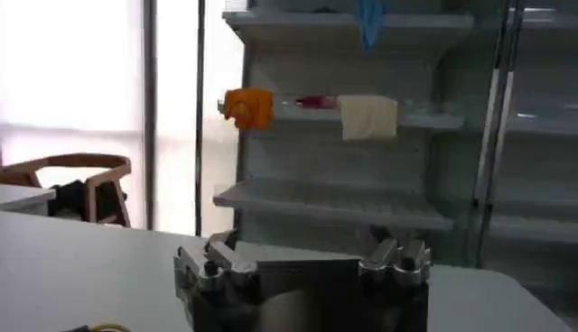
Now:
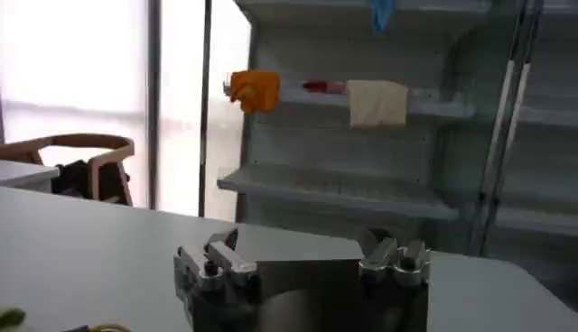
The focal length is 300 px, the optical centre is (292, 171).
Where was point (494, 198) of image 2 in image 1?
[487, 205]
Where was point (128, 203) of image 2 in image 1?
[126, 222]
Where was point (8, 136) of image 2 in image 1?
[6, 158]
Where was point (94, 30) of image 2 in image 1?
[91, 52]
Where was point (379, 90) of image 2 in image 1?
[370, 104]
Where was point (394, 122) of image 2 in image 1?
[385, 134]
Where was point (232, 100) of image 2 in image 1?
[226, 118]
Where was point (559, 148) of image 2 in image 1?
[549, 155]
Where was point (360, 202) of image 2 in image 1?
[356, 215]
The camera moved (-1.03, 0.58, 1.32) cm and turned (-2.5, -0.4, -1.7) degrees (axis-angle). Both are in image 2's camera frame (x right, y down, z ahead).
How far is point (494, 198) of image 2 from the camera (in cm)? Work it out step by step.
Match in image 1: (487, 205)
Lens distortion: small
Corrected for the turn = (487, 205) rotated by (2.5, 0.4, 1.7) degrees = (488, 198)
Shift in x = 488 - 494 = -6 px, too small to triangulate
Depth: about 93.9 cm
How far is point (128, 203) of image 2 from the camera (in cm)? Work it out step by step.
Match in image 1: (126, 222)
Lens distortion: small
Corrected for the turn = (126, 222) rotated by (2.5, 0.4, 1.7) degrees = (128, 204)
Shift in y = 204 - 203 = 1 px, too small to triangulate
Depth: about 172.9 cm
